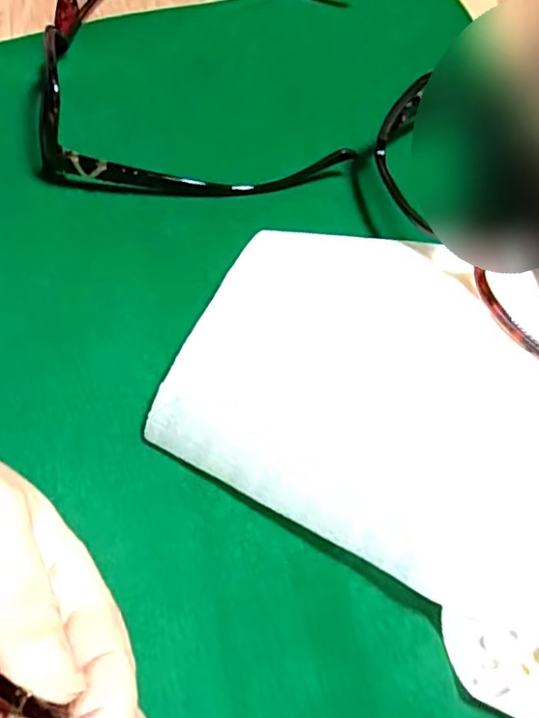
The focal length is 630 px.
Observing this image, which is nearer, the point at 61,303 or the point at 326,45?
the point at 61,303

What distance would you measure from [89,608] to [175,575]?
46mm

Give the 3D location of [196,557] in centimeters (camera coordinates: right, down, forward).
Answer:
(-2.7, 6.7, 23.5)

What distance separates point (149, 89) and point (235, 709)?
272mm

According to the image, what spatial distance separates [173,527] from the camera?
0.238 meters

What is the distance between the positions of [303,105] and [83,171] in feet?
0.438

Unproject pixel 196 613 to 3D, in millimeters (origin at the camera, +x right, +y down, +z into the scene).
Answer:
(-26, 83, 228)

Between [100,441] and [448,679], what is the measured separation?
5.62 inches

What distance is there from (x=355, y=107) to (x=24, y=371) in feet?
0.727

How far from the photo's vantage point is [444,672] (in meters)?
0.229

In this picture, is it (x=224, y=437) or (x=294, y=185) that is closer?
(x=224, y=437)

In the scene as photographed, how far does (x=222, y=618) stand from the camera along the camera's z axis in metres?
0.228

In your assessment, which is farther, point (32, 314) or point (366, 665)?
point (32, 314)

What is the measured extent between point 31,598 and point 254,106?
259 millimetres

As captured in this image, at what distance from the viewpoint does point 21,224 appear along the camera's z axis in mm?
275

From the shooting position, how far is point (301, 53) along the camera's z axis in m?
0.325

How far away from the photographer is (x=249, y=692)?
0.725 ft

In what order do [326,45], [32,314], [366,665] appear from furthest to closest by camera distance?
[326,45]
[32,314]
[366,665]

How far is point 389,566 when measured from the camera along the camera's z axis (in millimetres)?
223

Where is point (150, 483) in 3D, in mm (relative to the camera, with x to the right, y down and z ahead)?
(-45, 44, 242)

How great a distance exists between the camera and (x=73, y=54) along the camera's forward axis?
0.306 meters

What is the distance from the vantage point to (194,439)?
0.767 feet

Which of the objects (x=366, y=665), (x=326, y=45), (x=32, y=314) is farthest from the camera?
(x=326, y=45)
